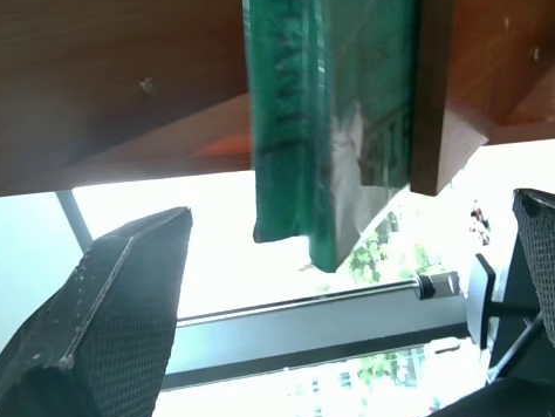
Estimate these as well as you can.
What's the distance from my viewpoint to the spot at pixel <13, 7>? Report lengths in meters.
Around 0.164 m.
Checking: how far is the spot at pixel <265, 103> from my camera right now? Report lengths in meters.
Around 0.087 m.
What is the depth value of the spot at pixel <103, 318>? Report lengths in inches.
Around 2.7 in.
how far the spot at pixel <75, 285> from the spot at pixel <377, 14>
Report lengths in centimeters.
Around 7.6 cm.
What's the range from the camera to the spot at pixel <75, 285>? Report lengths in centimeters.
Around 7.2 cm.
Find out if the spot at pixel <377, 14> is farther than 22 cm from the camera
No.
